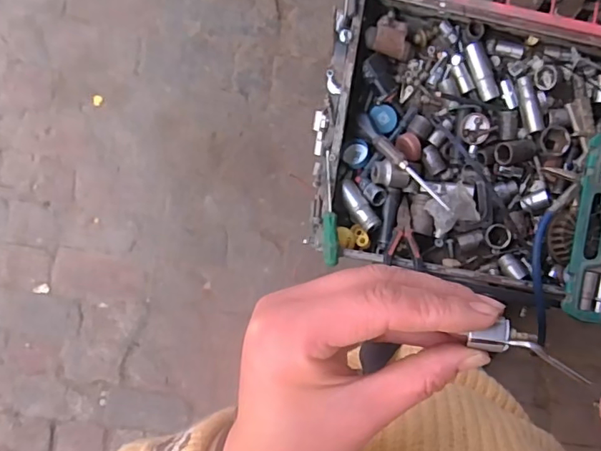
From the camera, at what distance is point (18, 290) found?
5.094ft

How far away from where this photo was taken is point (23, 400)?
5.038 feet

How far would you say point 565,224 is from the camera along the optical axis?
62.3 centimetres

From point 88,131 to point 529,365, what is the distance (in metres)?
1.318

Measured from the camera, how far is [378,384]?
199 millimetres

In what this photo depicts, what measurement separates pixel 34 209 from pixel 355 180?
3.725 ft

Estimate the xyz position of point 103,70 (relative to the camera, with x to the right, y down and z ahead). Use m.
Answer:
(-0.477, -0.378, 1.543)

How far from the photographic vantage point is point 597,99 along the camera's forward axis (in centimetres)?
66.4

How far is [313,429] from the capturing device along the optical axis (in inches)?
7.86

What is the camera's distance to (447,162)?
0.709 m

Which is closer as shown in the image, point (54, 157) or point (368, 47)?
point (368, 47)

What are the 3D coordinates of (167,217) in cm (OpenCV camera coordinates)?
(-33.1, -0.8, 148.6)

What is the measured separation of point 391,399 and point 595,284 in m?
0.526

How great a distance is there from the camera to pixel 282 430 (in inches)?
7.87

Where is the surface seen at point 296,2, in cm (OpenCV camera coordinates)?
(1.2, -54.7, 142.4)

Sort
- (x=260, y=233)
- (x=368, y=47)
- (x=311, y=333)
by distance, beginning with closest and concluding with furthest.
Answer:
(x=311, y=333) < (x=368, y=47) < (x=260, y=233)

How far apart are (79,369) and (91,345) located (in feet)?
0.247

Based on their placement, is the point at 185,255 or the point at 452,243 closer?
the point at 452,243

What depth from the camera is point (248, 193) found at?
1.442 metres

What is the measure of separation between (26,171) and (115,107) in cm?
29.6

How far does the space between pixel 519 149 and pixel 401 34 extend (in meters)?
0.213

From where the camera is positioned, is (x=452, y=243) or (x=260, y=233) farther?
(x=260, y=233)

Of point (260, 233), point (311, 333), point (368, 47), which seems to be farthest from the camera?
point (260, 233)
